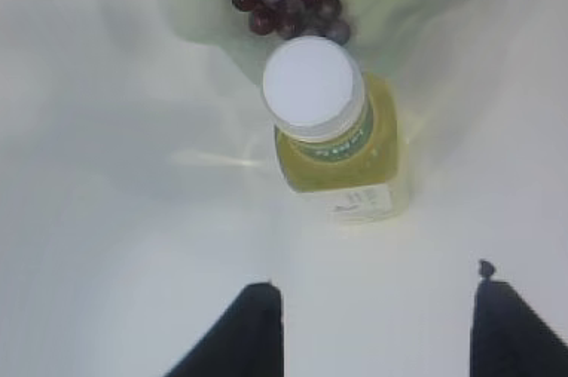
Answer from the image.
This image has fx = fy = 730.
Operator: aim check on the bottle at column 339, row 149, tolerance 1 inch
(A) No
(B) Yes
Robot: A
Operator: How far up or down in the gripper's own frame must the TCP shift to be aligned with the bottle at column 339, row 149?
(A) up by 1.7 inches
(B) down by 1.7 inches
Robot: B
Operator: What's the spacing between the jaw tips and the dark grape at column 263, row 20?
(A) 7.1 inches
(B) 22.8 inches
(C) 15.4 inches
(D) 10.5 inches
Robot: C
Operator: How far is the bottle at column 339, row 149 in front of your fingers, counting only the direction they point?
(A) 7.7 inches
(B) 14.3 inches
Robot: A
